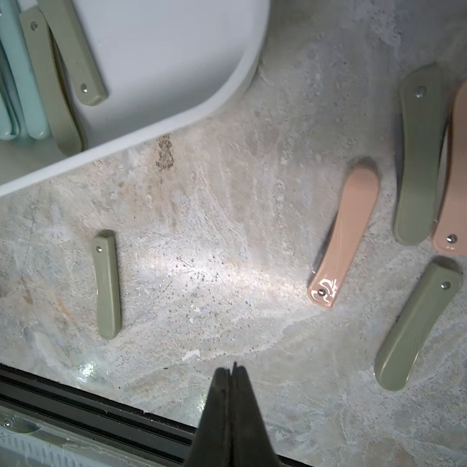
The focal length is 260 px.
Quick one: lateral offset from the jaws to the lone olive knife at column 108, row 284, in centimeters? Left by 10.7 centimeters
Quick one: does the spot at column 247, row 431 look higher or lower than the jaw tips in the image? Lower
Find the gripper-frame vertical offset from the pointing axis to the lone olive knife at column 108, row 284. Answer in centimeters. Down by 6.0 centimeters
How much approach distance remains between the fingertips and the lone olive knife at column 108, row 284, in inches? 5.1 inches
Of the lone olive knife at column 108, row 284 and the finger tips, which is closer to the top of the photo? The lone olive knife at column 108, row 284
